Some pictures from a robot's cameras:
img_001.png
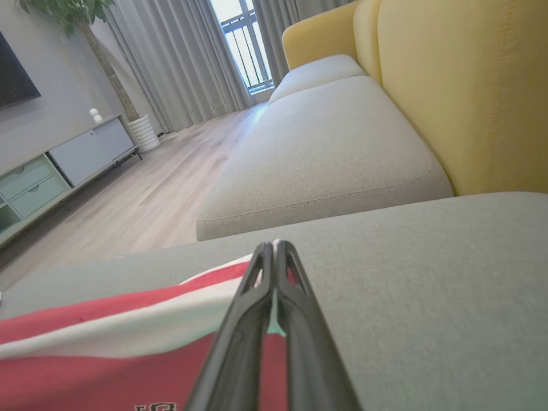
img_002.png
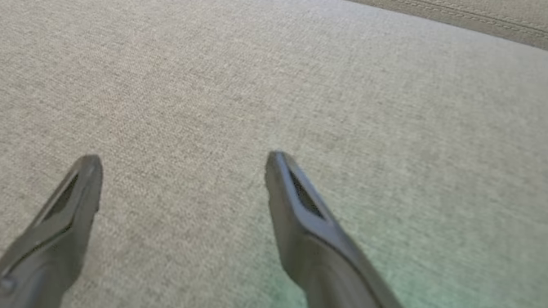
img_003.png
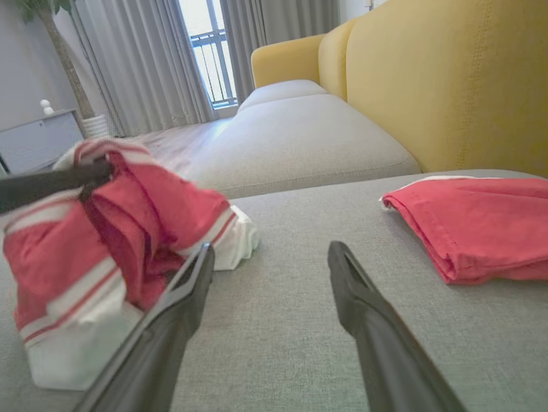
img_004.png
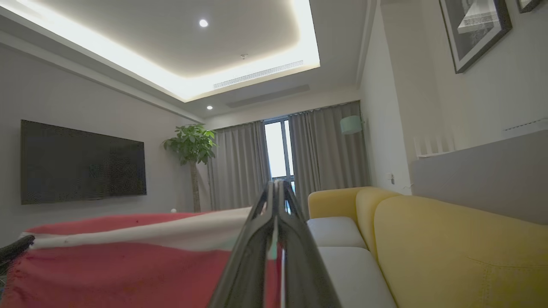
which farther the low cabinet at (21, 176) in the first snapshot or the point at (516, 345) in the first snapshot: low cabinet at (21, 176) in the first snapshot
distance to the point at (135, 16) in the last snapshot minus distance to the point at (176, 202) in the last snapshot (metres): -1.41
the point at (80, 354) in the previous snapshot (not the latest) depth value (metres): 0.18
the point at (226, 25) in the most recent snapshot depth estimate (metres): 2.20
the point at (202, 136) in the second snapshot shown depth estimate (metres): 0.14
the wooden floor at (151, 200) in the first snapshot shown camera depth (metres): 1.93
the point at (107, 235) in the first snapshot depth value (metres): 1.65
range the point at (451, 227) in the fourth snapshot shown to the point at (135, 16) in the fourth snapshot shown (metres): 2.81
